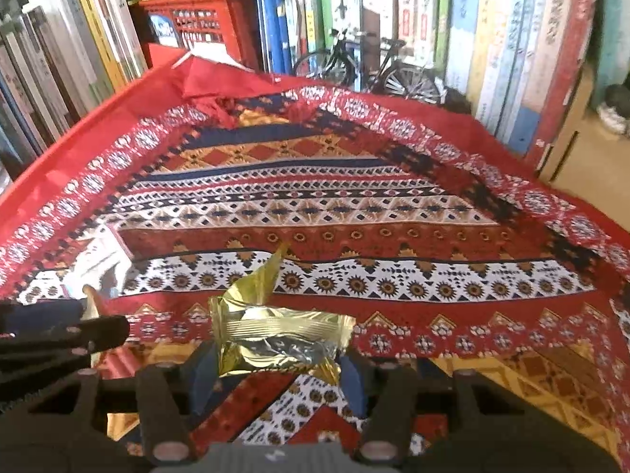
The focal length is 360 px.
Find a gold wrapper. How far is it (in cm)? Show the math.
Pixel: (255, 335)
Opposite edges: (210, 307), (354, 318)
Span in the image = sqrt((354 - 210)^2 + (318 - 307)^2) = 144 px
Physical span: about 6.0 cm
Distance from the camera = focal length * physical span / span in the image = 360 * 6.0 / 144 = 15.0 cm
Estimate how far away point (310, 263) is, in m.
0.274
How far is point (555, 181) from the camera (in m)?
0.262
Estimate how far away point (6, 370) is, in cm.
9.8
